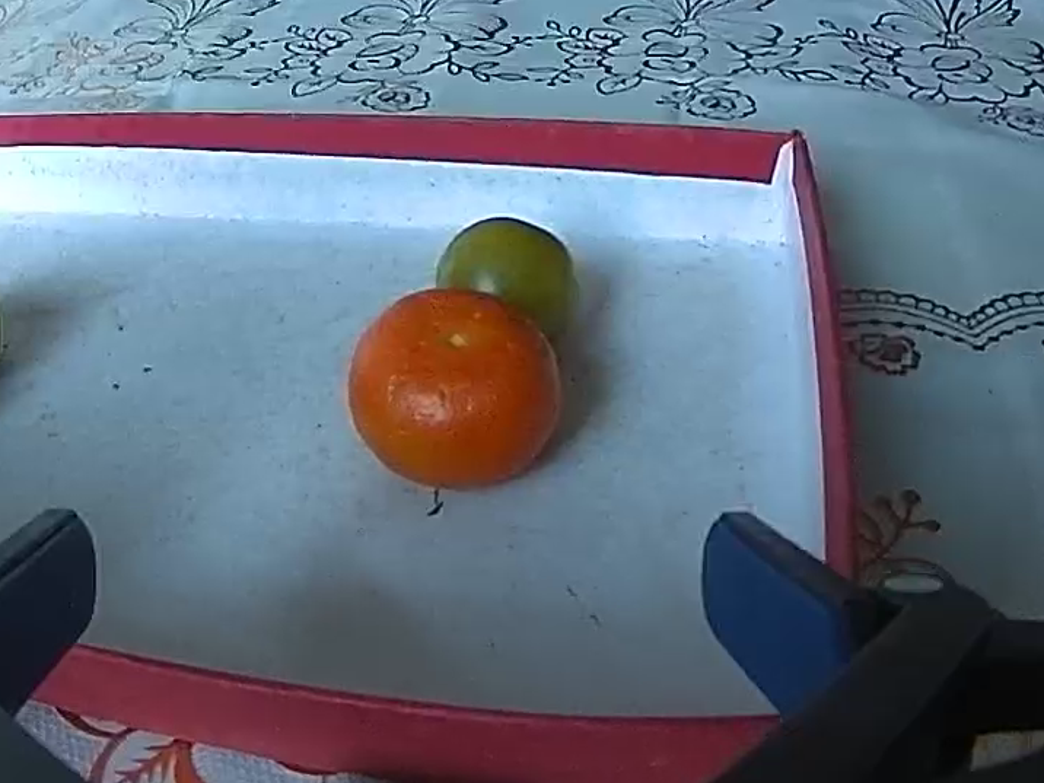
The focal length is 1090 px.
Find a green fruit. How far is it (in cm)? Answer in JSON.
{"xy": [515, 261], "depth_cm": 24.9}
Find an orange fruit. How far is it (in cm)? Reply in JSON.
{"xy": [449, 379], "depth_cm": 21.3}
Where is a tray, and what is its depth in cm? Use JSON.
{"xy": [191, 274], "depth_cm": 31.4}
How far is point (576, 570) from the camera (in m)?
0.205
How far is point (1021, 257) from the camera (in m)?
0.276
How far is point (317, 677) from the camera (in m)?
0.190
